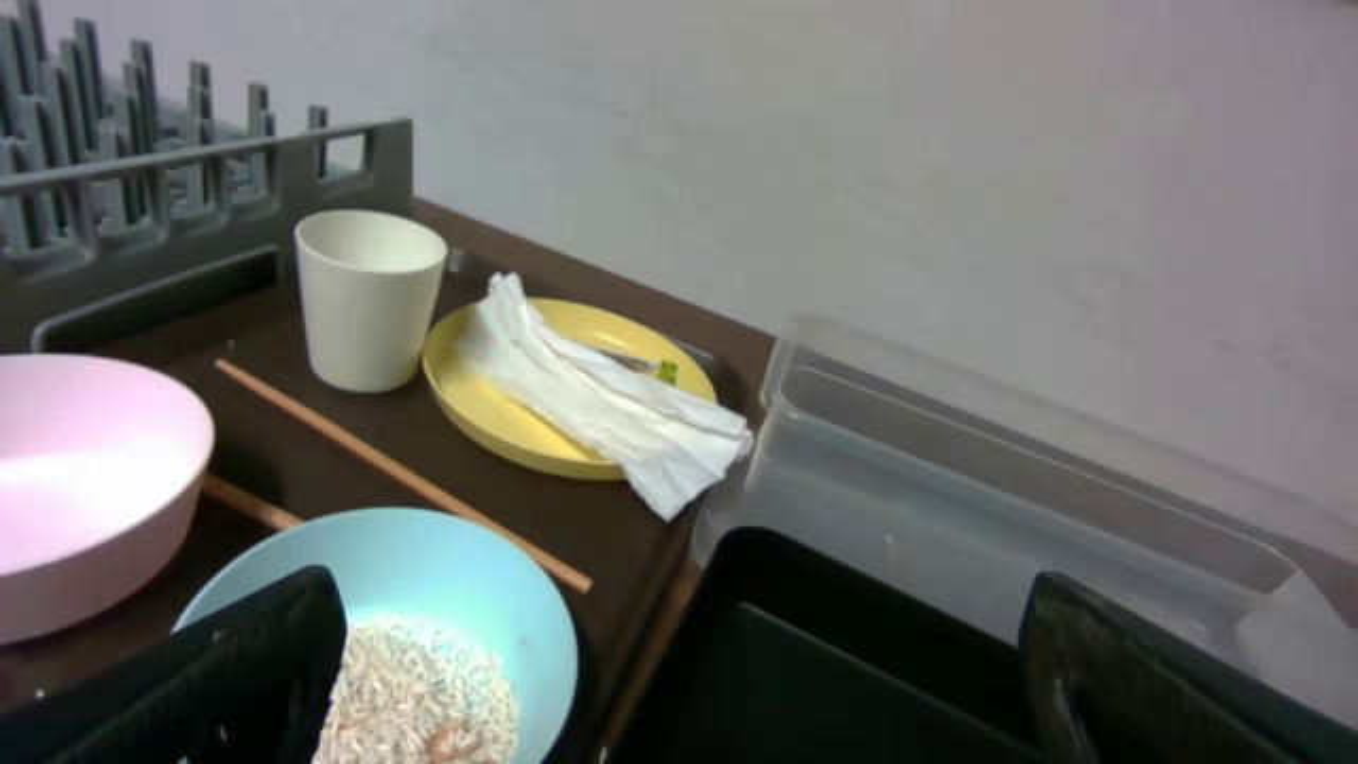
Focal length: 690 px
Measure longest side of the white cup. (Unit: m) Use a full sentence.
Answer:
The real-world length of the white cup comes to approximately 0.100 metres.
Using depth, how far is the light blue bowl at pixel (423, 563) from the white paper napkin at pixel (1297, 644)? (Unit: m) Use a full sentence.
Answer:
The distance of the light blue bowl at pixel (423, 563) from the white paper napkin at pixel (1297, 644) is about 0.439 metres.
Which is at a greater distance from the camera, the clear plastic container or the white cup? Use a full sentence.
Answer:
Between the clear plastic container and the white cup, the more distant from the lens is the clear plastic container.
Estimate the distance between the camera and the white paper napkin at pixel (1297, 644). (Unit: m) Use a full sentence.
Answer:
Looking through the camera, the white paper napkin at pixel (1297, 644) is about 0.358 metres away.
